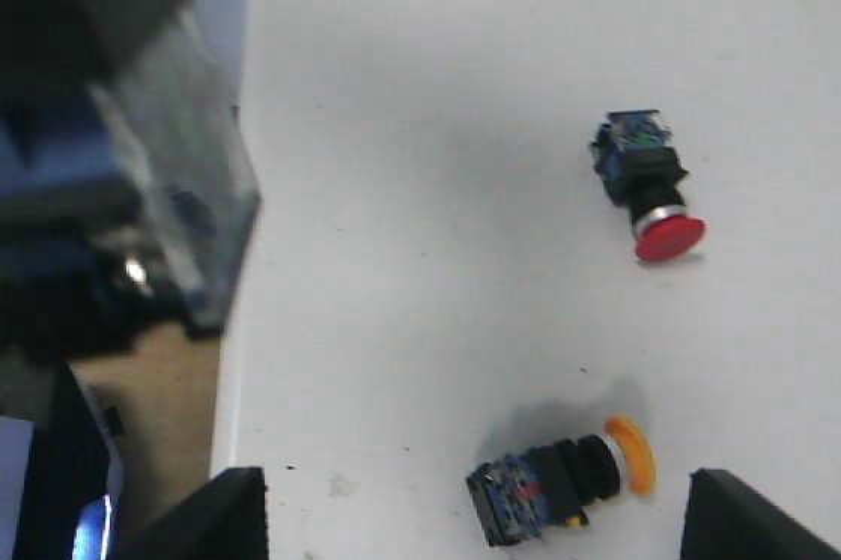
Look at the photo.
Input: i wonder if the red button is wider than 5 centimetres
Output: No
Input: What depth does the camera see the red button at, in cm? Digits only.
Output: 38.0
